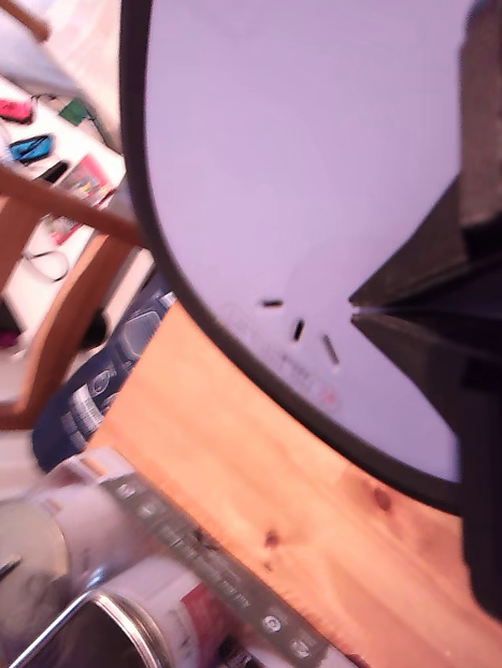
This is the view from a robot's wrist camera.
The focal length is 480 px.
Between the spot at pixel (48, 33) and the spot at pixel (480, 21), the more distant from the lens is the spot at pixel (48, 33).
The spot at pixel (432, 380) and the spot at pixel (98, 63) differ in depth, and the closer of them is the spot at pixel (432, 380).
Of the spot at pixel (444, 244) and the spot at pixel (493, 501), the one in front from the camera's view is the spot at pixel (493, 501).
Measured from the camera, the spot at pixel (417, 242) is 9.2 cm away.
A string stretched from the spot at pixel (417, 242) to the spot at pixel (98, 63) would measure 103.5 cm.
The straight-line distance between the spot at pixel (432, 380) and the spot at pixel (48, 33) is 120.3 cm.
